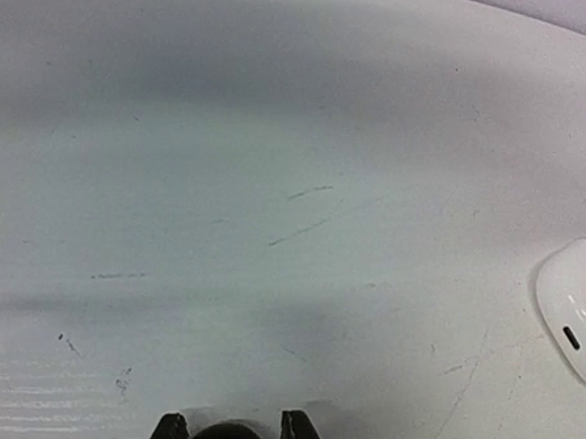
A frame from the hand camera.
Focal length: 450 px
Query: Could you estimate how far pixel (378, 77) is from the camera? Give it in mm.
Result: 203mm.
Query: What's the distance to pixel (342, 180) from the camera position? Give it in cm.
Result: 15.8cm.
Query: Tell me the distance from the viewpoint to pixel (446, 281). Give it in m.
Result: 0.143m.
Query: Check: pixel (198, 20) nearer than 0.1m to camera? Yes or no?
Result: No.
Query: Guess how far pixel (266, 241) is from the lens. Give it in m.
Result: 0.135m.
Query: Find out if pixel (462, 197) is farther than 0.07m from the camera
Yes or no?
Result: Yes.
